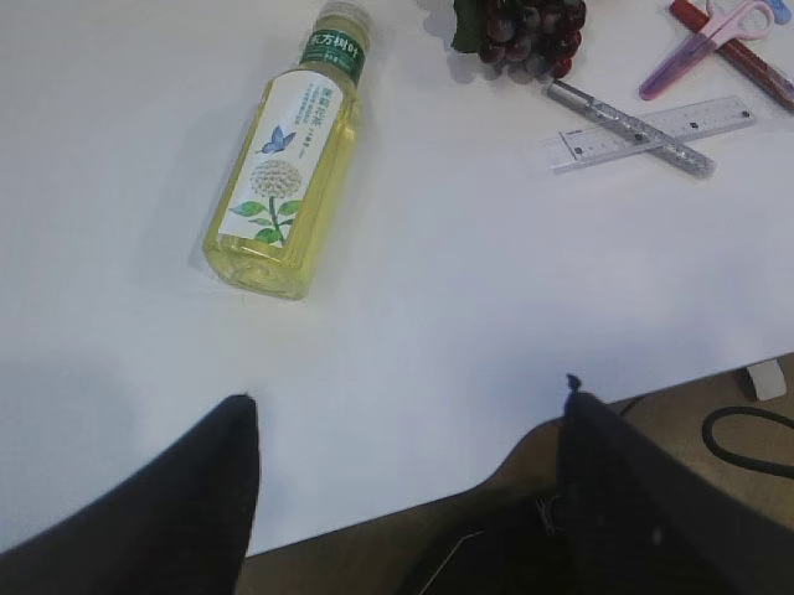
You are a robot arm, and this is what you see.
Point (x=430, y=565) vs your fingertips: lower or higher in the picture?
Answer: Lower
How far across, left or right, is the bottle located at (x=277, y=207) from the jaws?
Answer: 7.2 cm to the left
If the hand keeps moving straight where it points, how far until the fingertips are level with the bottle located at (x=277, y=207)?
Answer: Around 23.3 cm
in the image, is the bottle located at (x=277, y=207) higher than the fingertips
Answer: Yes
